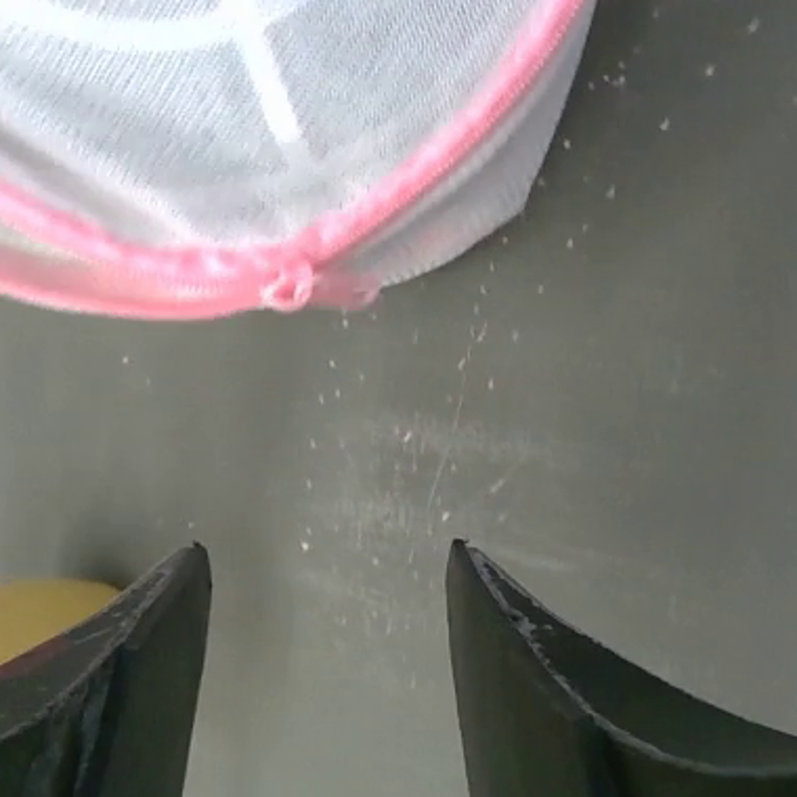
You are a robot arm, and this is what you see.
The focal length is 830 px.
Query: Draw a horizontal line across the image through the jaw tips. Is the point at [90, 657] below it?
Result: yes
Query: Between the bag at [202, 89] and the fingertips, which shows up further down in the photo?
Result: the fingertips
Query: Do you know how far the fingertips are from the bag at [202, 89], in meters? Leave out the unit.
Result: 0.084
